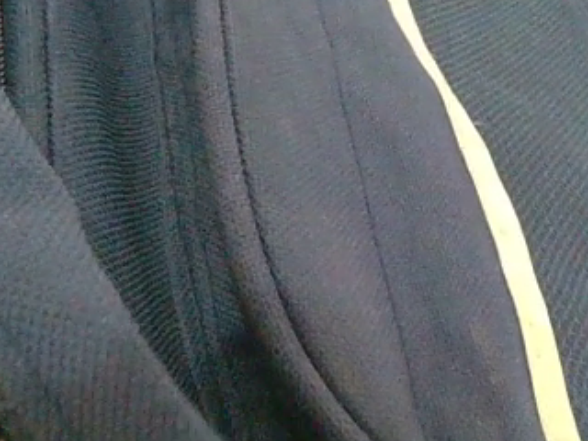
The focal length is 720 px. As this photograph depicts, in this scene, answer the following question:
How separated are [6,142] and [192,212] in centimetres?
3.6

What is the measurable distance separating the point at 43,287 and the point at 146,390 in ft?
0.058

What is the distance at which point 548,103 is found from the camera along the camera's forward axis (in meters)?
0.204

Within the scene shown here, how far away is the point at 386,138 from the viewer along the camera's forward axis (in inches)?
6.19

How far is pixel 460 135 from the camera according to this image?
17.3 cm

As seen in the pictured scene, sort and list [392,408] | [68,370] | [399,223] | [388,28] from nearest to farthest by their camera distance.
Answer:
1. [68,370]
2. [392,408]
3. [399,223]
4. [388,28]

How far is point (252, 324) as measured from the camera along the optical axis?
11.7 centimetres

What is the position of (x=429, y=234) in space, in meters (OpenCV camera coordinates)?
(0.028, 0.003, 0.146)

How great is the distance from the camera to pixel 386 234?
14.1cm

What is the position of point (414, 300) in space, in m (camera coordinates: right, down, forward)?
(0.023, 0.015, 0.134)

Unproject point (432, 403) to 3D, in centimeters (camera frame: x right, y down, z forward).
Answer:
(2.4, 3.2, 12.2)

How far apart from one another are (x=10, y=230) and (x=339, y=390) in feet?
0.174

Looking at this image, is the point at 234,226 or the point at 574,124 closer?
the point at 234,226

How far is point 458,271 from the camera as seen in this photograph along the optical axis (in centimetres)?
14.4

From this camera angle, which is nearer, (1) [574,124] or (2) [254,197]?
(2) [254,197]

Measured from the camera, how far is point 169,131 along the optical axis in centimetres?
13.8

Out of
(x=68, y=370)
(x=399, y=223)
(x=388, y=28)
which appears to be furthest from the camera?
(x=388, y=28)

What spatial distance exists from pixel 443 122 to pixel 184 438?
108 millimetres

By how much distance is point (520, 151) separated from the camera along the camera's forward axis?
183 millimetres

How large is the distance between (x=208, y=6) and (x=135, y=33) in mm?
16

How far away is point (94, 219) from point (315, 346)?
43 mm

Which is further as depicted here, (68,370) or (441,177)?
(441,177)

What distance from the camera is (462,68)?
192 millimetres
